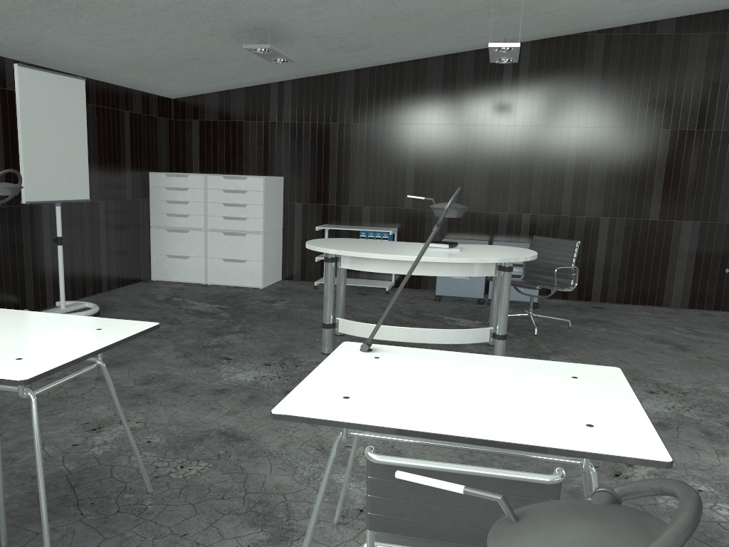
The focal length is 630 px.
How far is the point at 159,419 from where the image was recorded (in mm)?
3103

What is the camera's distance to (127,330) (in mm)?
2219

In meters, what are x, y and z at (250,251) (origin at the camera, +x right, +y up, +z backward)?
(-1.19, 0.23, -6.58)

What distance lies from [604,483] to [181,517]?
1692 millimetres

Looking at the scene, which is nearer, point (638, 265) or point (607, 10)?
point (607, 10)

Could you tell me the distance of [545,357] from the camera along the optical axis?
4.42m

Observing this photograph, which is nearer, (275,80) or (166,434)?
(166,434)

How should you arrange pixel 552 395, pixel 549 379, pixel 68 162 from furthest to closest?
pixel 68 162
pixel 549 379
pixel 552 395

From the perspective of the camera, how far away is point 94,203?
19.3 feet

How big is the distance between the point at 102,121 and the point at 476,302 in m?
3.99

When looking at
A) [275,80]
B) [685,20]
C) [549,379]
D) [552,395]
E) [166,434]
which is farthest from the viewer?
[275,80]

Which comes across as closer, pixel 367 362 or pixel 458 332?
pixel 367 362

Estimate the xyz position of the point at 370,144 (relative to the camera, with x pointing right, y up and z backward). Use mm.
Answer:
(65, 1374, -6752)

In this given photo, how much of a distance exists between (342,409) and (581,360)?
326 centimetres

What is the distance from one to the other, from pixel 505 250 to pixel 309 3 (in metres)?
2.16

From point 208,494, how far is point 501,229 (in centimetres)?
482

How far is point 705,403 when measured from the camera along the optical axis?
3615mm

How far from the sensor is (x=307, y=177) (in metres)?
6.94

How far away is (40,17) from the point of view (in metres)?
3.97

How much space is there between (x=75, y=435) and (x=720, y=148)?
19.7 ft

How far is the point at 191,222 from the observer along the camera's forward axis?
667 cm

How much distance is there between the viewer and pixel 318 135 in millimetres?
6856

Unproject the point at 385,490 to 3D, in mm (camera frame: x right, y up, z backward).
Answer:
(43, -445, -1295)
